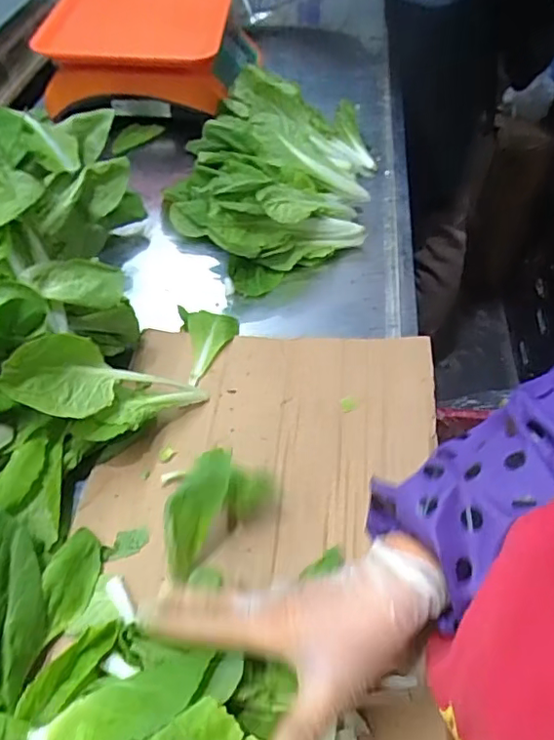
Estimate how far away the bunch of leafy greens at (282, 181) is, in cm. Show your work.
Opposite edges: (353, 105), (229, 276)
Physical span: about 25.4 cm
Span in the image = sqrt((353 - 229)^2 + (276 - 105)^2) = 211 px
Focal length: about 580 px
Distance from the camera = focal length * physical span / span in the image = 580 * 25.4 / 211 = 69.8 cm
